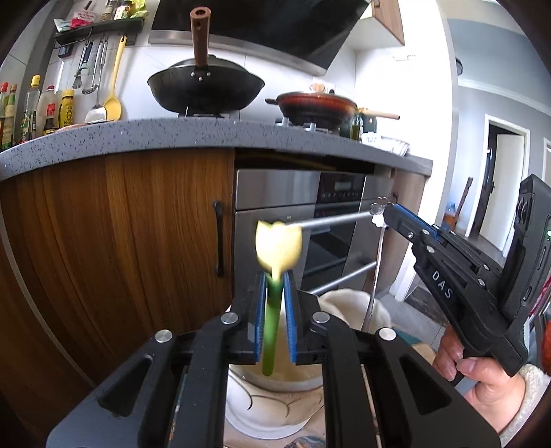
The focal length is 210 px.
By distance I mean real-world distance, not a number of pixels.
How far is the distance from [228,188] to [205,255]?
132mm

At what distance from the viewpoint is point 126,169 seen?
251 millimetres

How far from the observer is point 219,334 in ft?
0.228

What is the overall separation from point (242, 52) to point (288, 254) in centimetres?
100.1

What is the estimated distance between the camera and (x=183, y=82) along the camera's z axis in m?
0.390

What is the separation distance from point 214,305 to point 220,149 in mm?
324

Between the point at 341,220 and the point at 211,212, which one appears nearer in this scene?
the point at 211,212

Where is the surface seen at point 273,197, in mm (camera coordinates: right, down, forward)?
(2, -57, 417)

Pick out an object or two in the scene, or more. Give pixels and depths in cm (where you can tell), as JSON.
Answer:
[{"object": "slim silvery rod", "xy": [378, 263]}, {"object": "black wok", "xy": [206, 88], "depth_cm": 42.3}, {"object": "steel oven", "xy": [310, 214], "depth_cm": 49.1}, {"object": "red pan", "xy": [319, 103], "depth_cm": 62.9}, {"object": "tulip-shaped utensil", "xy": [278, 249], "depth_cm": 13.3}, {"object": "grey tabletop", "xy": [172, 134], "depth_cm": 24.9}]

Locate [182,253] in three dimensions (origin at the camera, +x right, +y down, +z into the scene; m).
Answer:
(-0.162, 0.048, 0.353)

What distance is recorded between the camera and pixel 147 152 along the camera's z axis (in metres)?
0.260

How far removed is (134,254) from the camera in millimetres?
301

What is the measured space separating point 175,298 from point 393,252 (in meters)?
0.957

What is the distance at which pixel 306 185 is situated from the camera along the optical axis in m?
0.452

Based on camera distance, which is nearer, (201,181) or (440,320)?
(201,181)

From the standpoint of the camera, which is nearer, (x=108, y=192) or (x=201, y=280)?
(x=108, y=192)

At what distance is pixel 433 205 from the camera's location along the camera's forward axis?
877mm

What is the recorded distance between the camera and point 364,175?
1.837ft
